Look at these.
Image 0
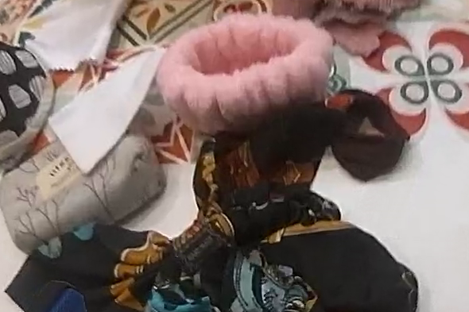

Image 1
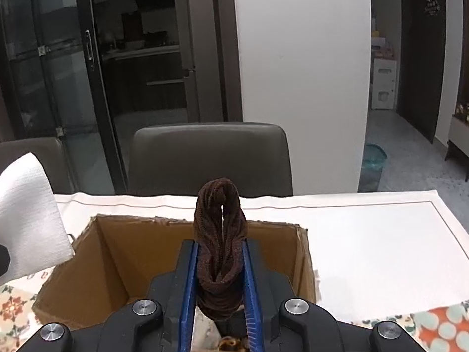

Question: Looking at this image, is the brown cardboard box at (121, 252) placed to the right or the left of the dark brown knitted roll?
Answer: left

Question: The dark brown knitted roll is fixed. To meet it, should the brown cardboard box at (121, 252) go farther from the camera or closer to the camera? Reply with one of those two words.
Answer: closer

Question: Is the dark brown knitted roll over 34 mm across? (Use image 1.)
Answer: No.

